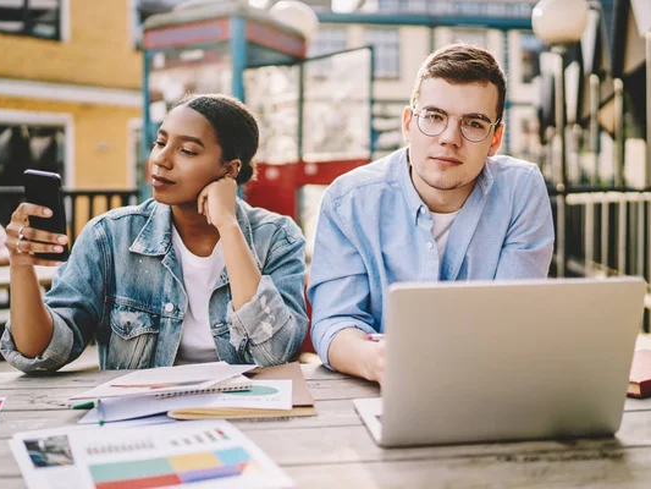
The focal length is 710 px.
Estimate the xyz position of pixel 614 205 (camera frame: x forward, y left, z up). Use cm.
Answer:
(635, -259, 34)

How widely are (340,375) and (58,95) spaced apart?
9.97 metres

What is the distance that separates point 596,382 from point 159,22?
5.20 m

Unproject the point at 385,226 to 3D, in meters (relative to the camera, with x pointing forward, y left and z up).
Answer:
(1.80, -0.15, 0.04)

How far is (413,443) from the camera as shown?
3.50 ft

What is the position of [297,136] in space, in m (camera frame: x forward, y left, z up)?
(5.79, 0.23, 0.88)

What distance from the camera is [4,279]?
3144mm

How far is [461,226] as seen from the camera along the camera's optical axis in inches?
69.9

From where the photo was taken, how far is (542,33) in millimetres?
4002

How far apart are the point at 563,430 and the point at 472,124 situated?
82 centimetres

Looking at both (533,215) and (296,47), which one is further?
(296,47)

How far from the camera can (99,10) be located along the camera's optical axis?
10.6 m

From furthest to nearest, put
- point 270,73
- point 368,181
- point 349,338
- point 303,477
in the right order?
point 270,73 > point 368,181 > point 349,338 > point 303,477

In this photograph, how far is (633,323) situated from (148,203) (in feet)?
4.26

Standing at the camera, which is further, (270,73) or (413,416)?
(270,73)

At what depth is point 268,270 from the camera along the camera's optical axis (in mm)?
1868

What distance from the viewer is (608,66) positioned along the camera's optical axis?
710 cm

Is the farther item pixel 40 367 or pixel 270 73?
pixel 270 73

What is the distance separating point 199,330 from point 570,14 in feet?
10.0

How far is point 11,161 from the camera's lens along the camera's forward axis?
34.1ft

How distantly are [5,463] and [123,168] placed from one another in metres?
10.5

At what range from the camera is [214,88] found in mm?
5427

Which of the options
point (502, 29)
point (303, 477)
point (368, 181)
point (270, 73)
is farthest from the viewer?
point (502, 29)
